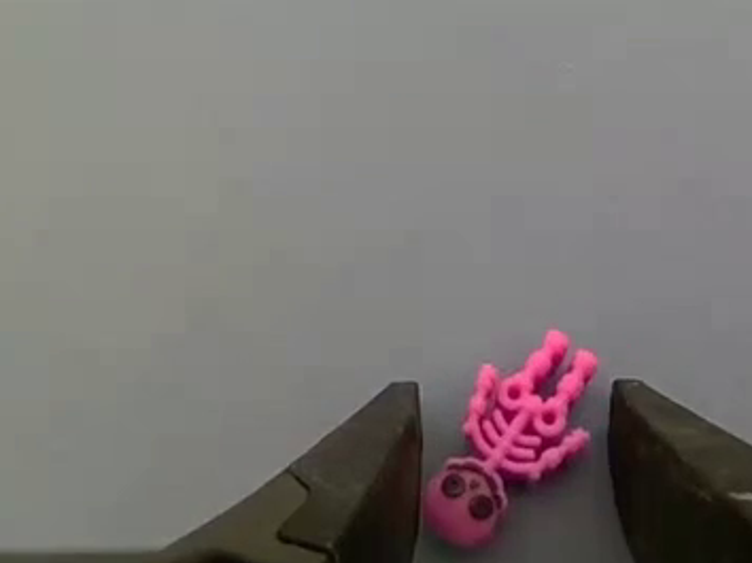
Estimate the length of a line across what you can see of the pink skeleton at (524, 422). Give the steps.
Real size: about 3.5 cm
Opposite edges: (471, 544), (564, 335)
Size in pixels = sqrt((564 - 471)^2 + (544 - 335)^2) = 229 px
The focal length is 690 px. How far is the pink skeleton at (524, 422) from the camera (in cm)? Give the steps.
Depth = focal length * real size / size in pixels = 690 * 3.5 / 229 = 10.5 cm
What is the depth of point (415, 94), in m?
0.138
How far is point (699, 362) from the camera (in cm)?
11.5
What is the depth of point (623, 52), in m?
0.141
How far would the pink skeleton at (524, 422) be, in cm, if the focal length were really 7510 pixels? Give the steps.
Depth = focal length * real size / size in pixels = 7510 * 3.5 / 229 = 114.8 cm
